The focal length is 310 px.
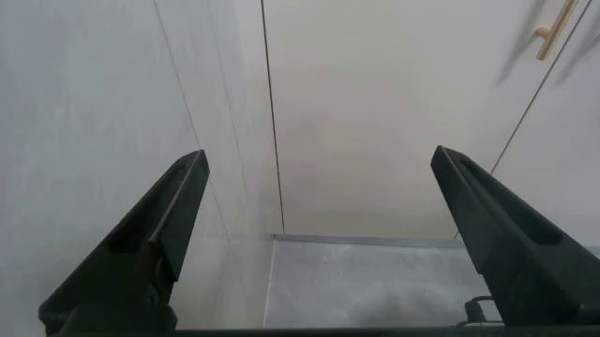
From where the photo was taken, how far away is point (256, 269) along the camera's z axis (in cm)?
56.4

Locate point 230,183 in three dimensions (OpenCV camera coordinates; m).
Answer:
(-0.081, 0.014, 0.359)

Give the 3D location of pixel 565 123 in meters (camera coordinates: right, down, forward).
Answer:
(0.429, -0.079, 0.487)

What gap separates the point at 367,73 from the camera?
0.429 m

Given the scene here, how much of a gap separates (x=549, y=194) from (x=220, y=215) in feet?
2.123

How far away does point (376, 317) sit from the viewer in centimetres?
69.6

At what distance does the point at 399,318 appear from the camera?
0.695m

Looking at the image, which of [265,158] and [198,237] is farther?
[265,158]

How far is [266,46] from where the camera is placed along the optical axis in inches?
16.10

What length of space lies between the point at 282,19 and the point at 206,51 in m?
0.153

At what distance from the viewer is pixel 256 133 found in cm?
48.8

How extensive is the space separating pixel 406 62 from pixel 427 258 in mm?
574

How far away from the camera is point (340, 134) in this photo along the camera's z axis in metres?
0.508

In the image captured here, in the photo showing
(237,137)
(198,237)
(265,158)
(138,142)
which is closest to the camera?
(138,142)

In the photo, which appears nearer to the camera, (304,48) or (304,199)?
(304,48)

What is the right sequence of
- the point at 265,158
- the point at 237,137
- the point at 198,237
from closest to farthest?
the point at 198,237 → the point at 237,137 → the point at 265,158

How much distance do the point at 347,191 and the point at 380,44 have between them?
292 millimetres

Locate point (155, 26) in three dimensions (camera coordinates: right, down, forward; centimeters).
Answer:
(-8.7, -8.8, 18.3)

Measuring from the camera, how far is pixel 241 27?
0.396 meters

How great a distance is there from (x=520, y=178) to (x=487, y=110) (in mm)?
203

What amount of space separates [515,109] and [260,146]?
404 mm

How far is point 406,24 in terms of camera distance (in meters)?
0.384
